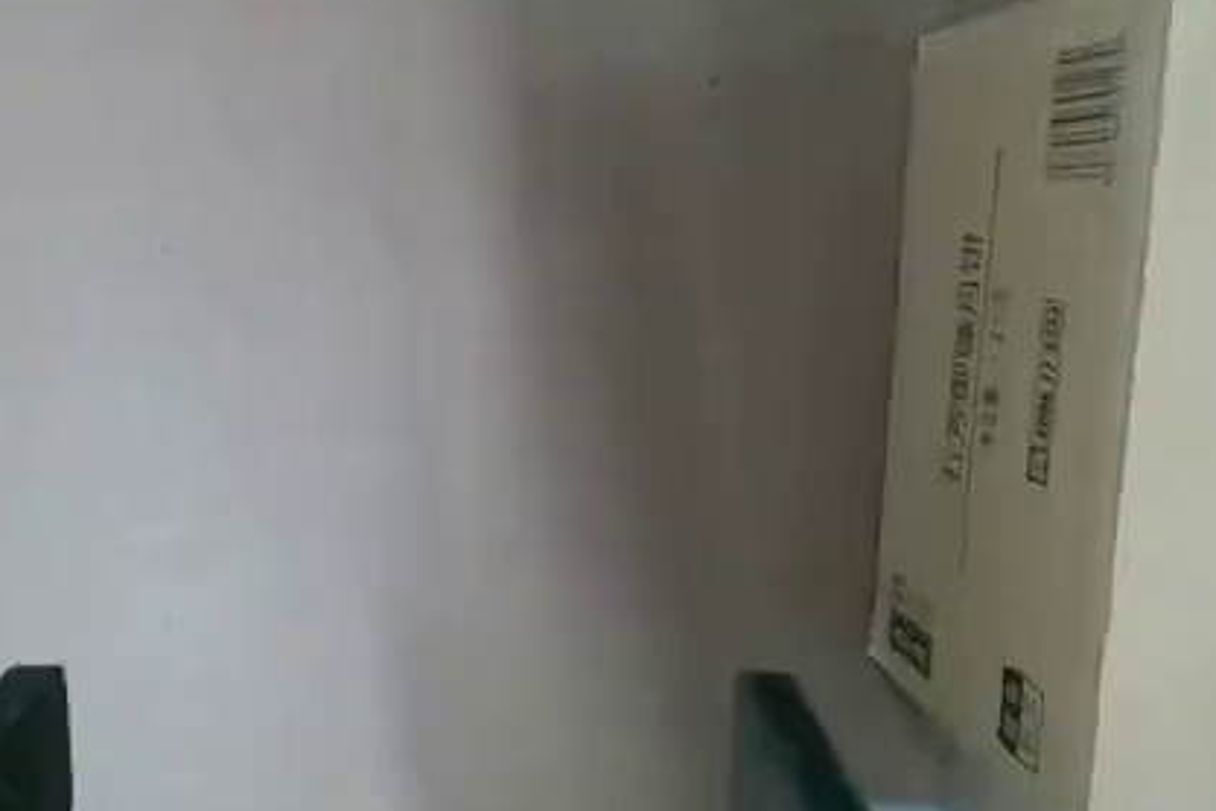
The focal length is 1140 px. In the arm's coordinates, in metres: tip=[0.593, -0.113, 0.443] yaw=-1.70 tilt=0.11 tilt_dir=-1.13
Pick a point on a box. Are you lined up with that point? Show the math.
Box: at (1141, 538)
Spot straight below the gripper: (392, 360)
Gap right in the picture ≈ 0.277 m
Gap up in the picture ≈ -0.050 m
Picture right, in the arm's axes = (cos(yaw), sin(yaw)) = (cos(-1.70), sin(-1.70)) = (-0.129, -0.992)
Picture up, in the arm's axes = (-sin(yaw), cos(yaw)) = (0.992, -0.129)
Move = gap right * picture right + gap up * picture up = 0.277 * (-0.129, -0.992) + (-0.050) * (0.992, -0.129) = (-0.085, -0.268) m
Target = tip + move = (0.593, -0.113) + (-0.085, -0.268) = (0.508, -0.381) m
Length of the move = sqrt((-0.085)^2 + (-0.268)^2) = 0.281 m
Lined up (within 0.02 m)? 0.281 >= 0.02, so no
